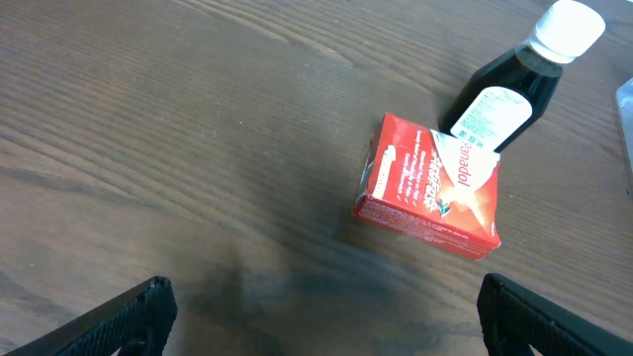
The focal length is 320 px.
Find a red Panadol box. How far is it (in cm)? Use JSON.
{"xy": [427, 194], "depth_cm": 19.4}
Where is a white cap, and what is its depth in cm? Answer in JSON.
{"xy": [568, 30], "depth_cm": 17.3}
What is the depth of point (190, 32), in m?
0.273
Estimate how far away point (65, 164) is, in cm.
19.6
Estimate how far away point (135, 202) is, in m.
0.192
